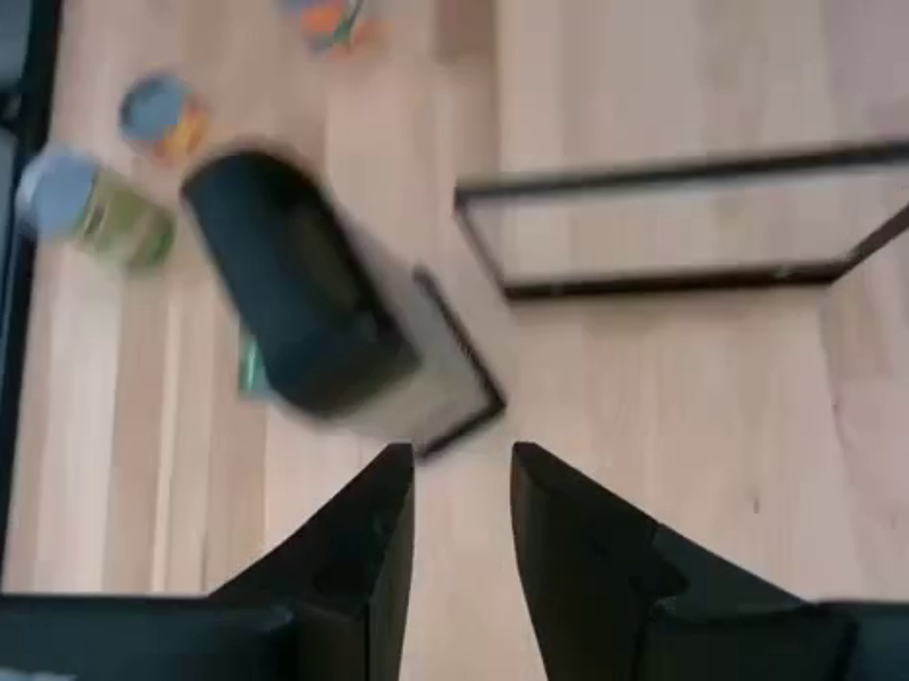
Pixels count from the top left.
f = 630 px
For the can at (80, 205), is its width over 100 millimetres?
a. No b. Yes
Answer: a.
